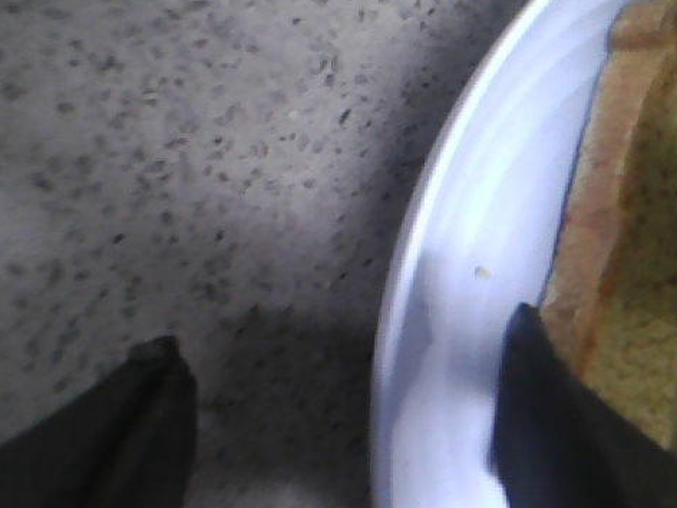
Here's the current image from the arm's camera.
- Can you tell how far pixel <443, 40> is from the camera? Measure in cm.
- 16.1 cm.
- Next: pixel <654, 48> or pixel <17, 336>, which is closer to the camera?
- Pixel <17, 336>.
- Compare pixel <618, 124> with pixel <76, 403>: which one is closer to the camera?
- Pixel <76, 403>.
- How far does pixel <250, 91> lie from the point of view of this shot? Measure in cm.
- 14.2 cm.
